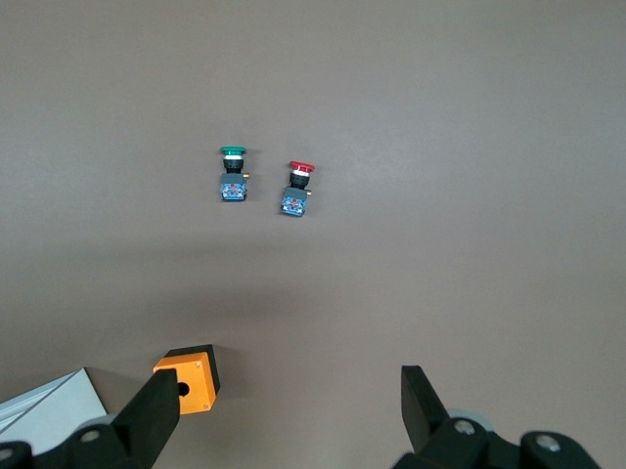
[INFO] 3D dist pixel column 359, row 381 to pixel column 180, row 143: 474 mm
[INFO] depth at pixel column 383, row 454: 639 mm
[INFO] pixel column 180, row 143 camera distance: 572 mm
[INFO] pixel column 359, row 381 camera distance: 622 mm
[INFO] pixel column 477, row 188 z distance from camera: 586 mm
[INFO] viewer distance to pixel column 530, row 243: 598 mm
